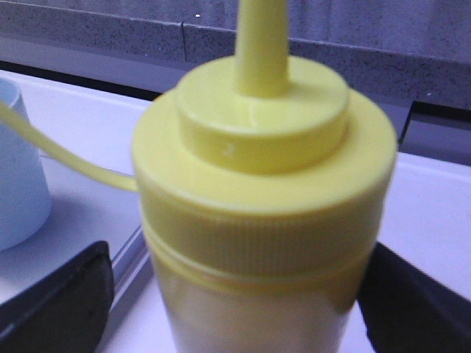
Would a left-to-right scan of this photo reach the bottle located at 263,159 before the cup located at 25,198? No
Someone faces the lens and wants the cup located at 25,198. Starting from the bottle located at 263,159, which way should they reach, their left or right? Right
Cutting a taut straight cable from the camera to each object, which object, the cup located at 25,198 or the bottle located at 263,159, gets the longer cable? The cup
